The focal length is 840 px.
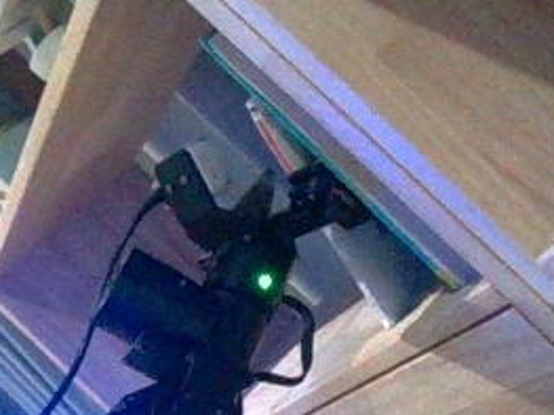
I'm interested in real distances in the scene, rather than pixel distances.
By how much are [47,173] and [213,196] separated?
0.916 ft

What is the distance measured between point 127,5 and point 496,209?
0.31 meters

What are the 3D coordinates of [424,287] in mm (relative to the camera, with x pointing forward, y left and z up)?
(643, -107, -61)

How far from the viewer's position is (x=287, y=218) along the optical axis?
1.957ft

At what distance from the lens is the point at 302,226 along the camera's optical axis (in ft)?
1.96

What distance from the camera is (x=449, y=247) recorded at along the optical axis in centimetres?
58.3

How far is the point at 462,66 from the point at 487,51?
0.03 m

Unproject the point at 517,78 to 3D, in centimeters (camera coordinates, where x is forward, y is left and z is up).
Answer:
(60.3, -15.6, 8.2)

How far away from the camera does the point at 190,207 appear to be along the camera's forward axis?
56.9 cm

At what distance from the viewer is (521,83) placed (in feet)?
1.97

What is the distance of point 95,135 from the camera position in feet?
2.80

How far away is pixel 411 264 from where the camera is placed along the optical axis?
63.6cm

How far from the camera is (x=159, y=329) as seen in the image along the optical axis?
1.774 feet

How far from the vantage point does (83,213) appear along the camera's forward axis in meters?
1.07

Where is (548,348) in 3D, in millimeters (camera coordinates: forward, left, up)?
(558, -171, -91)

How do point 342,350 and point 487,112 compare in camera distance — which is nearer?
point 487,112

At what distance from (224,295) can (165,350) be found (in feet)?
0.17

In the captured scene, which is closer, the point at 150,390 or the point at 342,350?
the point at 150,390

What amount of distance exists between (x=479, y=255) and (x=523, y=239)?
28 millimetres

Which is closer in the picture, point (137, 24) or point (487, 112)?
point (487, 112)

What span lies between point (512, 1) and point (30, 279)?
619mm
